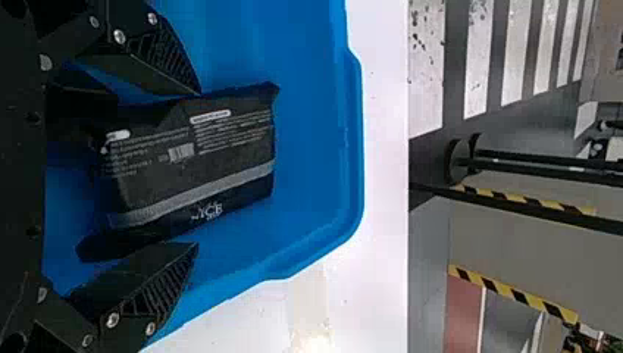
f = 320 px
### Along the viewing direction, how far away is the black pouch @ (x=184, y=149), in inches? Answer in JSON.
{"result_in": 6.6}

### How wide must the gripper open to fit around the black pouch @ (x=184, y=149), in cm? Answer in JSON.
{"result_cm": 7.0}

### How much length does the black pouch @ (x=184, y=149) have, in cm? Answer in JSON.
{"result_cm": 10.3}

